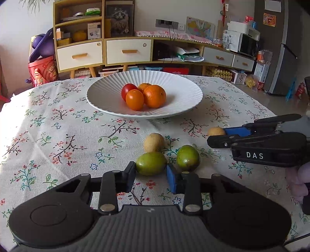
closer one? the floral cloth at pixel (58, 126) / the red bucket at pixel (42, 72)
The floral cloth, I think.

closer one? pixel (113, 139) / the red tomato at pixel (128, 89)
Pixel (113, 139), I think.

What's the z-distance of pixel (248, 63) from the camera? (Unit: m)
Maybe 1.408 m.

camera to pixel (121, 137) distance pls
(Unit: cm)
It's 19.9 cm away.

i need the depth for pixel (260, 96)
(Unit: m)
I'd say 1.371 m.

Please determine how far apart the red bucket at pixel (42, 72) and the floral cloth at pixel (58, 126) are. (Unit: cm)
Approximately 103.0 cm.

